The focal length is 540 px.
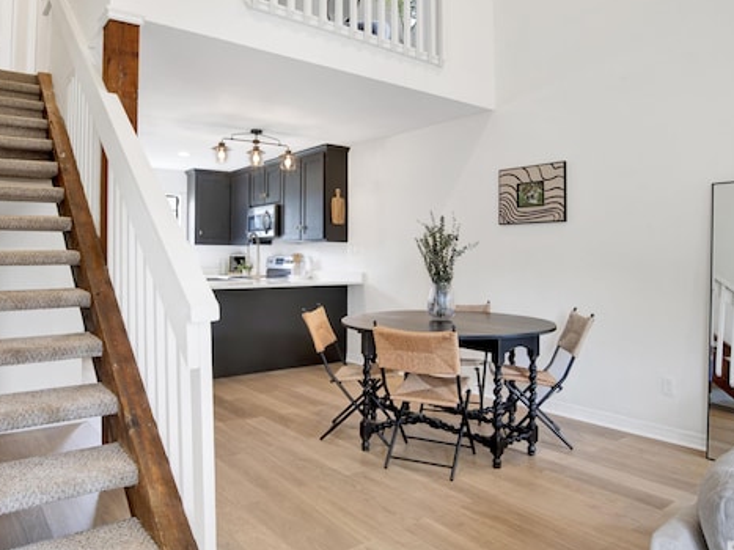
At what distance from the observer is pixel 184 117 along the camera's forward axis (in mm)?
4623

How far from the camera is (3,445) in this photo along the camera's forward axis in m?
3.07

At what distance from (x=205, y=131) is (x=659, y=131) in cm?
379

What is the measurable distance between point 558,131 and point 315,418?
2722mm

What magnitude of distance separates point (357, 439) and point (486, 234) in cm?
205

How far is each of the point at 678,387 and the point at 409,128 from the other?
301 centimetres

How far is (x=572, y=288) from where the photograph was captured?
13.2 ft

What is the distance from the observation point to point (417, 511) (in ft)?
7.97

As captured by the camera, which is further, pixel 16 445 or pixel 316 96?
pixel 316 96

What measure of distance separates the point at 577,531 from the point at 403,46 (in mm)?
3161

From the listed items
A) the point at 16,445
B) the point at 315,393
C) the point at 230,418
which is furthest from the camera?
the point at 315,393

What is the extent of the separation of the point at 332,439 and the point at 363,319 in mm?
770

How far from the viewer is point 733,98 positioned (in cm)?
328

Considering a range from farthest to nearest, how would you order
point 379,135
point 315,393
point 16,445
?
1. point 379,135
2. point 315,393
3. point 16,445

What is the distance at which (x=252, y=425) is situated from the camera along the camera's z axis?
3599 mm

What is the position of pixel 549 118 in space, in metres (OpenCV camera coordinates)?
(1.34, -1.16, 4.10)

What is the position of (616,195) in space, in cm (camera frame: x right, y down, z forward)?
(166, -53, 375)

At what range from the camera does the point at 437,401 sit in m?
2.84

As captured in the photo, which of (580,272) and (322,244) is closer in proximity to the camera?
(580,272)

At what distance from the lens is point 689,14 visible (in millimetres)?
3455

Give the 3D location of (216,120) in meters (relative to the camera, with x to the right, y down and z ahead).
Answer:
(-1.35, -1.38, 4.73)

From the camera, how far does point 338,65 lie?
352 cm

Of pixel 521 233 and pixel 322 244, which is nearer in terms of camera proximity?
pixel 521 233
